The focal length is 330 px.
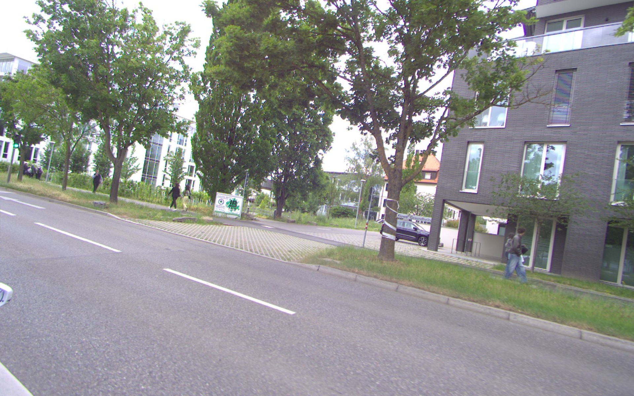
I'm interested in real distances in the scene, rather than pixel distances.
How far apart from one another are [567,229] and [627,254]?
8.05 ft

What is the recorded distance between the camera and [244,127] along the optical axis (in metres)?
21.8

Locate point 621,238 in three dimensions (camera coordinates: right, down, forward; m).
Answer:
(16.60, 1.68, 17.82)

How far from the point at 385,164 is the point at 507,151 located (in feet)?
35.6

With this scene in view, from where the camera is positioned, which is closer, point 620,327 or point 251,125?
point 620,327

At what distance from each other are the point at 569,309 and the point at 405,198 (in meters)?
23.1

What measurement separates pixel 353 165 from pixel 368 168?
4457 millimetres

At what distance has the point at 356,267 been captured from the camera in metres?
8.12

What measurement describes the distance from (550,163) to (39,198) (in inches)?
1133

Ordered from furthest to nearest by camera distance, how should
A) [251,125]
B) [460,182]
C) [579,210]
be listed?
[251,125]
[460,182]
[579,210]

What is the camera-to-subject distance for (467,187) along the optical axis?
1808cm

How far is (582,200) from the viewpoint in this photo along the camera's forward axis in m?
12.8

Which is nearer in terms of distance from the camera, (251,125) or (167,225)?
(167,225)

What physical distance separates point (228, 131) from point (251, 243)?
13.4 meters

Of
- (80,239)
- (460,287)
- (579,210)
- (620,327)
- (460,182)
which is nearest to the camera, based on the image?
(620,327)

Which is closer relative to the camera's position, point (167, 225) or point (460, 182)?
point (167, 225)

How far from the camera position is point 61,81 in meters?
15.7

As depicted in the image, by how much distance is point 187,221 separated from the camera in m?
14.8

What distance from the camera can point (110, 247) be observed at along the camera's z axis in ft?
24.9

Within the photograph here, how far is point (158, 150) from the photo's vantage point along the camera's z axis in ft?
233

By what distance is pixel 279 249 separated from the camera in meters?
10.8

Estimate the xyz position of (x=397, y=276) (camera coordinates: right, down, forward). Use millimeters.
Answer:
(1856, 1570, 7634)

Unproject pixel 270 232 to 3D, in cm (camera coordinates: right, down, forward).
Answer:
(-245, 125, 1676)
